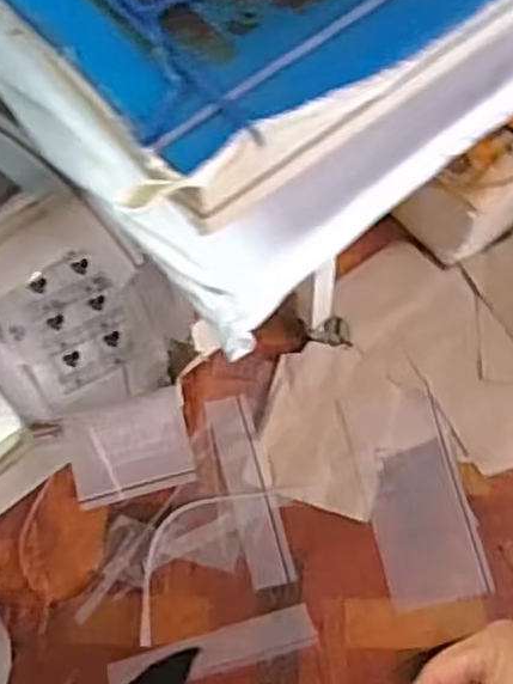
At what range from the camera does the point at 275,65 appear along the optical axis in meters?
0.455

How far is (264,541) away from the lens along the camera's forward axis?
1380 mm

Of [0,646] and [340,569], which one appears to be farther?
[340,569]

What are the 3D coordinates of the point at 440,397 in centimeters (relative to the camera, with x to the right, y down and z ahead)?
(32.3, 9.7, 145.0)

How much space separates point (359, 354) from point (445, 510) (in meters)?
0.303

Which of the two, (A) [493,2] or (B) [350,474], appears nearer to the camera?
(A) [493,2]

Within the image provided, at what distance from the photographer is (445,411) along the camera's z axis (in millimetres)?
1444

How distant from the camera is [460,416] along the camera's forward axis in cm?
143.8

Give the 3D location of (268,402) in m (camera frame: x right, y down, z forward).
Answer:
(0.022, 0.105, 1.474)

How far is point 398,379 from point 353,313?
148 millimetres

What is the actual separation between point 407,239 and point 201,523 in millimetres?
644

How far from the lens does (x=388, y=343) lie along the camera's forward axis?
1.489m

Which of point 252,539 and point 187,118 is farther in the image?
point 252,539

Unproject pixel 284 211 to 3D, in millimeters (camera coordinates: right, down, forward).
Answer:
(19, -89, 564)

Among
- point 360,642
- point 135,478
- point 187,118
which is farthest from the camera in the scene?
point 360,642

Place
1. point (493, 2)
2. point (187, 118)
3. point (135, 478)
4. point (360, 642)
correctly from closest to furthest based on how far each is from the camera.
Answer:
point (187, 118), point (493, 2), point (135, 478), point (360, 642)

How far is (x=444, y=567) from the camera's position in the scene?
4.497ft

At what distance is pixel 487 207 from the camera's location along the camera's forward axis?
1.404 metres

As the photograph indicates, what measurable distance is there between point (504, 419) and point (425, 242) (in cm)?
36.7

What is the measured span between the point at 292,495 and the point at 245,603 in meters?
0.186

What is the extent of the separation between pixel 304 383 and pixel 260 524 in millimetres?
256

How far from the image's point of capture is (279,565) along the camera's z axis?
136.6cm

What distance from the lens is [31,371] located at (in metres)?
1.194
